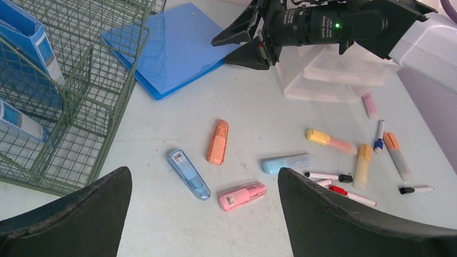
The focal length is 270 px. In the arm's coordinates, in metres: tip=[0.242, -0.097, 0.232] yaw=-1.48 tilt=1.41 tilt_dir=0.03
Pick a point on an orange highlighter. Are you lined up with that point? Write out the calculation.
Orange highlighter: at (218, 144)
Spot straight below the gripper: (142, 242)
Error right in the picture ≈ 0.101 m
Error up in the picture ≈ 0.151 m
Picture right, in the arm's axes = (cos(yaw), sin(yaw)) = (cos(-1.48), sin(-1.48)) = (0.091, -0.996)
Picture up, in the arm's axes = (-sin(yaw), cos(yaw)) = (0.996, 0.091)
Move = error right × picture right + error up × picture up = 0.101 × (0.091, -0.996) + 0.151 × (0.996, 0.091) = (0.160, -0.087) m
Goal = tip + move = (0.242, -0.097) + (0.160, -0.087) = (0.402, -0.184) m
Distance to move = √(0.160² + (-0.087)²) = 0.182 m
Lined up (within 0.02 m)? 0.182 ≥ 0.02, so no
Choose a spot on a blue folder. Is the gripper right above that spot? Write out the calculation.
Blue folder: at (179, 57)
Spot straight below the gripper: (142, 242)
Error right in the picture ≈ 0.029 m
Error up in the picture ≈ 0.321 m
Picture right, in the arm's axes = (cos(yaw), sin(yaw)) = (cos(-1.48), sin(-1.48)) = (0.091, -0.996)
Picture up, in the arm's axes = (-sin(yaw), cos(yaw)) = (0.996, 0.091)
Move = error right × picture right + error up × picture up = 0.029 × (0.091, -0.996) + 0.321 × (0.996, 0.091) = (0.322, 0.000) m
Goal = tip + move = (0.242, -0.097) + (0.322, 0.000) = (0.564, -0.097) m
Distance to move = √(0.322² + 0.000²) = 0.322 m
Lined up (within 0.02 m)? 0.322 ≥ 0.02, so no
